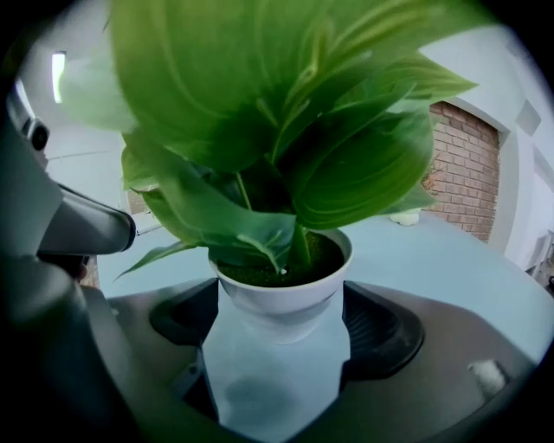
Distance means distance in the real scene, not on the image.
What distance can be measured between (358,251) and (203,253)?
12.47 inches

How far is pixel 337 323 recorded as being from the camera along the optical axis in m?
0.10

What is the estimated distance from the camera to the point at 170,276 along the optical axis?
17.9cm

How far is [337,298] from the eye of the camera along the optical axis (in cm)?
13.4

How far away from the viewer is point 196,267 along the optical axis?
0.680ft

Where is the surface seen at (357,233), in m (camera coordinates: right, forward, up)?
(0.203, 0.303, -0.035)

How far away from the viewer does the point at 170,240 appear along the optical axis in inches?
12.85

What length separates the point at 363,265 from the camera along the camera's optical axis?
0.18 metres

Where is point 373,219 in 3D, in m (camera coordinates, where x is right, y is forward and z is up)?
(0.327, 0.391, 0.001)

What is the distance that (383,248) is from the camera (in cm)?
21.9

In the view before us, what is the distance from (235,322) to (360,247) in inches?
9.81

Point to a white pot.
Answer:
(280, 291)

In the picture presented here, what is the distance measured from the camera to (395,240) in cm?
24.0

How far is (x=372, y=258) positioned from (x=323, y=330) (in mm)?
163

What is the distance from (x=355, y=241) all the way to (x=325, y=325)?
20.6 cm
